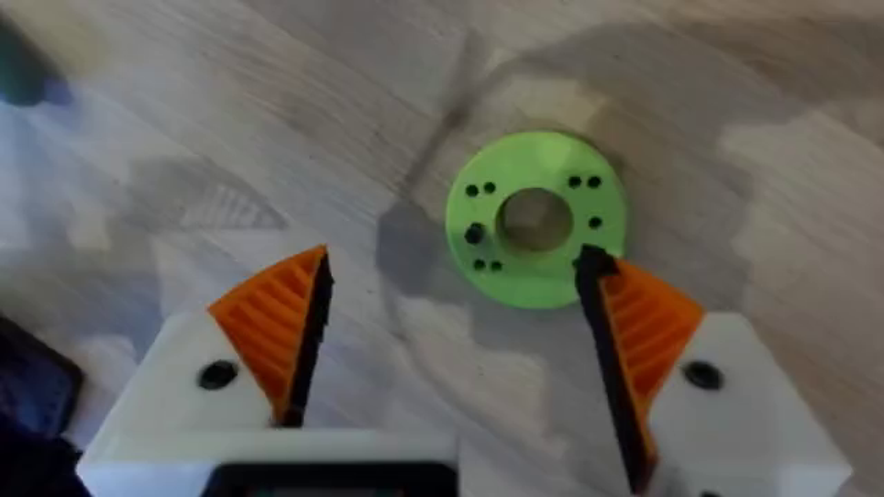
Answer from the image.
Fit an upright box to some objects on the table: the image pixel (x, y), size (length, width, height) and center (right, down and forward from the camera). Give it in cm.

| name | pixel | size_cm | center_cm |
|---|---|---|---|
| green plastic ring | [567, 166] | [8.7, 8.0, 2.0] | [4.5, -1.5, 25.0] |

